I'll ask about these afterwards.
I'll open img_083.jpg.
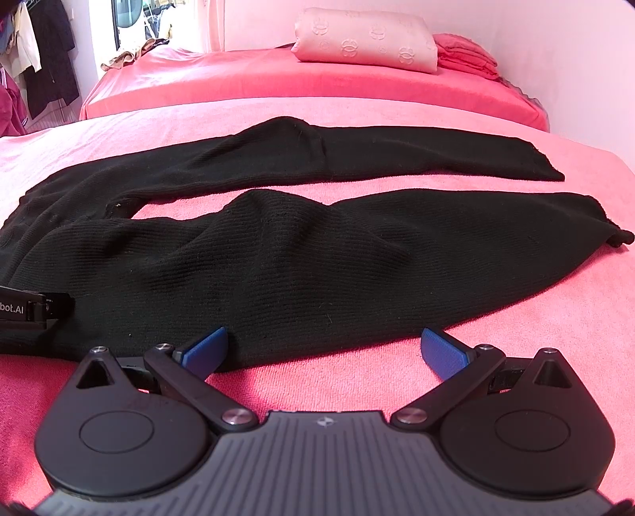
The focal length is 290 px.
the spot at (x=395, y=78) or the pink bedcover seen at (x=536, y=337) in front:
the pink bedcover seen at (x=536, y=337)
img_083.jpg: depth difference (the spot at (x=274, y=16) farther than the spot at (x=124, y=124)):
69.4 cm
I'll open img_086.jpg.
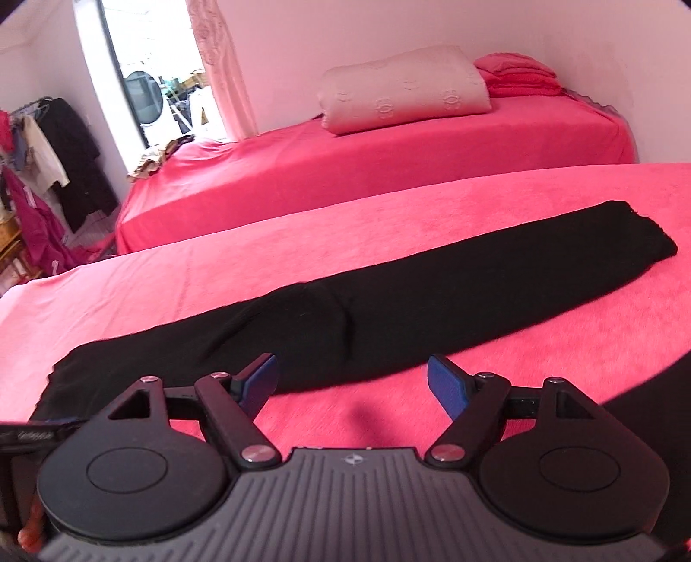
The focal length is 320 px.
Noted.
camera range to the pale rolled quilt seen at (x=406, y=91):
76.3 cm
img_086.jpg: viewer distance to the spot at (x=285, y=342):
25.3 cm
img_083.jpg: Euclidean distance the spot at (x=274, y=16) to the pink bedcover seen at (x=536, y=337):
162.8 cm
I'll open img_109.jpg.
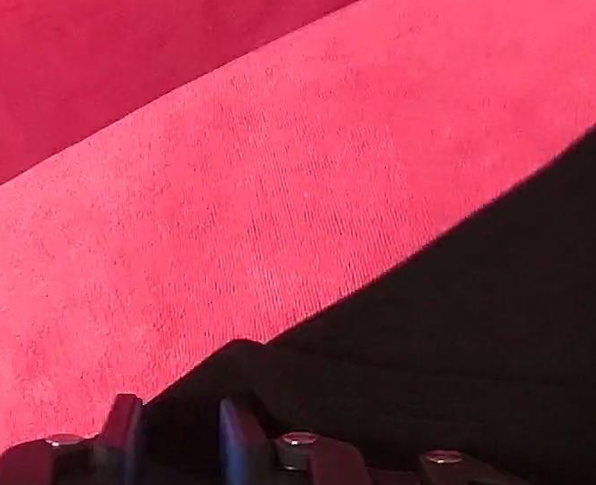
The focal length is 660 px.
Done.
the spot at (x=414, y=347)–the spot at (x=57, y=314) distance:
13.4 cm
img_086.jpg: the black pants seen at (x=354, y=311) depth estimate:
25.3 cm
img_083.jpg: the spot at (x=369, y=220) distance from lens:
20.0 cm
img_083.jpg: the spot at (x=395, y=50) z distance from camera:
76.3 cm
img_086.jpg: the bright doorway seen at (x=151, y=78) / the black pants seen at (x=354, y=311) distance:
284.0 cm
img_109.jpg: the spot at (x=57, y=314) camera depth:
22.4 cm
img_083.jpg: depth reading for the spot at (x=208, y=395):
6.4 cm
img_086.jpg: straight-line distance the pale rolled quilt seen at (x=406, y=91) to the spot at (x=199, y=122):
317.3 cm
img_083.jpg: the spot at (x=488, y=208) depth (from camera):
20.4 cm
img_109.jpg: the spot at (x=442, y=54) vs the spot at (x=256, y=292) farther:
the spot at (x=442, y=54)
